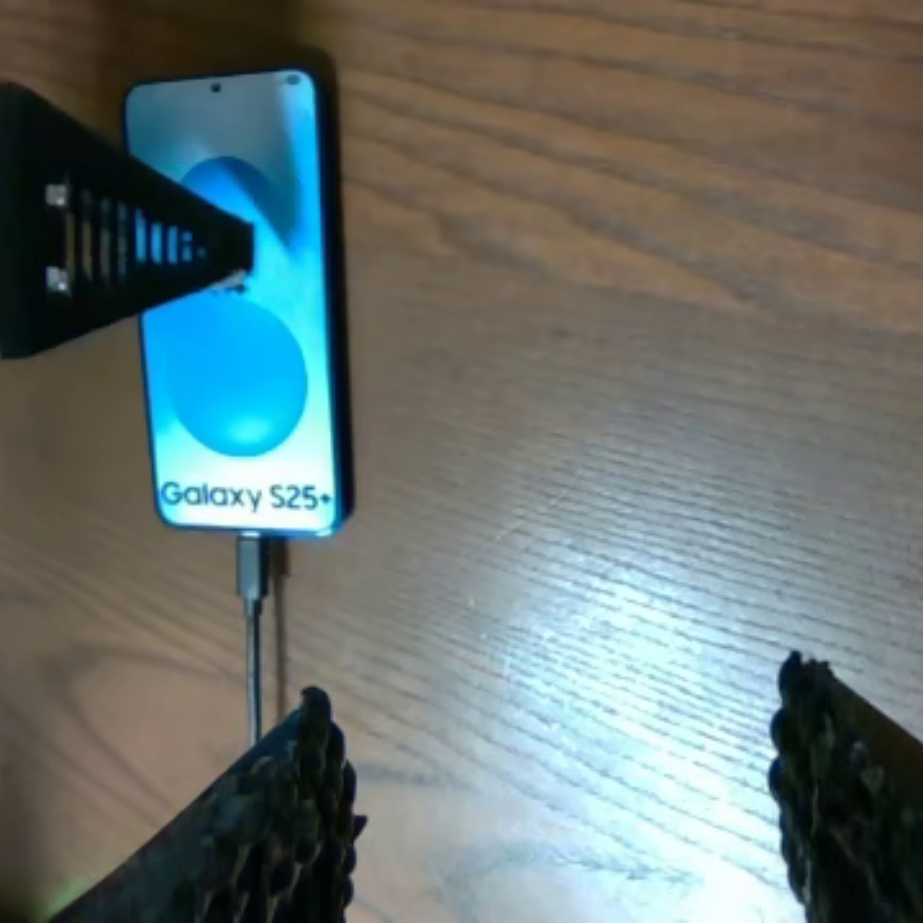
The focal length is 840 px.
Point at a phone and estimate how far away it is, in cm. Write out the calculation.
Position in the image: (229, 132)
Opposite edges: (227, 74), (256, 533)
Size in the image = sqrt((256 - 227)^2 + (533 - 74)^2) = 460 px
True size ≈ 15.7 cm
Distance from the camera = focal length * true size / size in the image = 840 * 15.7 / 460 = 28.7 cm
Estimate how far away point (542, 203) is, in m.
0.250
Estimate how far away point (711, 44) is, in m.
0.225
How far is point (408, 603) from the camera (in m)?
0.291
